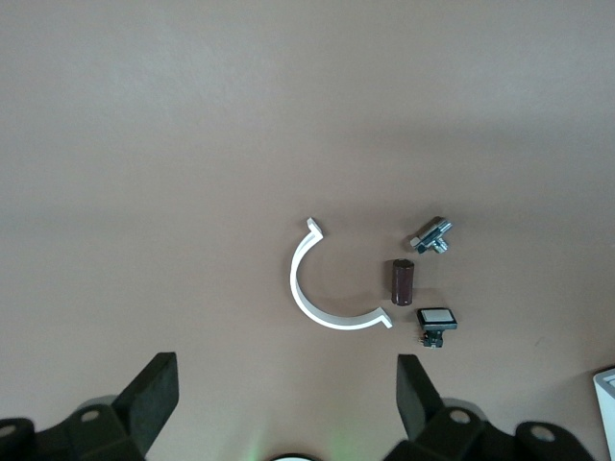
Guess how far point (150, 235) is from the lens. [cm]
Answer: 52.0 cm.
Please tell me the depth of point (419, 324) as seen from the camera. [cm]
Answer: 56.8 cm.
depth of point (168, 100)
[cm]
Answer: 46.0 cm.
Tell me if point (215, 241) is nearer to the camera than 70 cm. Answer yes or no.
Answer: Yes.
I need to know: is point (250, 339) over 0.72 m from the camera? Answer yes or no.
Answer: No.
